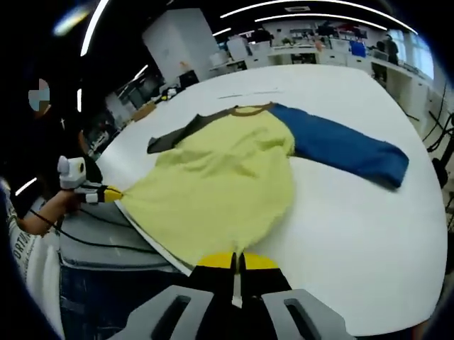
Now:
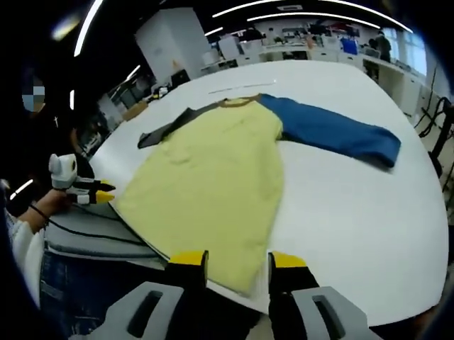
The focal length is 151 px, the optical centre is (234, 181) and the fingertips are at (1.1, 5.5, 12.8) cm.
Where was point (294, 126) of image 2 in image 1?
[306, 140]
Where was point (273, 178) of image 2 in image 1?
[284, 192]
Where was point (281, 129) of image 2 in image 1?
[292, 144]
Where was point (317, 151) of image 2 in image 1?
[327, 169]
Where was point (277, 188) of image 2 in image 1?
[288, 202]
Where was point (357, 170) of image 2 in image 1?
[365, 190]
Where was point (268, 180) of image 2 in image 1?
[279, 194]
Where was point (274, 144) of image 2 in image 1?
[285, 159]
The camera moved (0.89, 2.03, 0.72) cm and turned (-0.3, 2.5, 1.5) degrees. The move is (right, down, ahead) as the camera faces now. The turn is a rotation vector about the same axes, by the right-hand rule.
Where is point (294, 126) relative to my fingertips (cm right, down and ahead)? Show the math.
Match in image 1: (306, 140)
Lens distortion: too large to triangulate
Depth by eye ≈ 24.7 cm
Right of the camera ≈ 11.0 cm
Down from the camera ≈ -10.1 cm
From the fingertips = (right, down, depth) - fingertips = (11.0, -10.1, 24.7) - (1.1, 5.5, 12.8) = (9.9, -15.6, 11.9) cm
Between the fingers? no
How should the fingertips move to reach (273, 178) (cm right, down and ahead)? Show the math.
Match in image 1: (284, 192)
Lens distortion: too large to triangulate
Depth by eye ≈ 18.3 cm
Right of the camera ≈ 4.9 cm
Down from the camera ≈ -0.4 cm
From the fingertips = (right, down, depth) - fingertips = (4.9, -0.4, 18.3) - (1.1, 5.5, 12.8) = (3.8, -5.9, 5.5) cm
Between the fingers? no
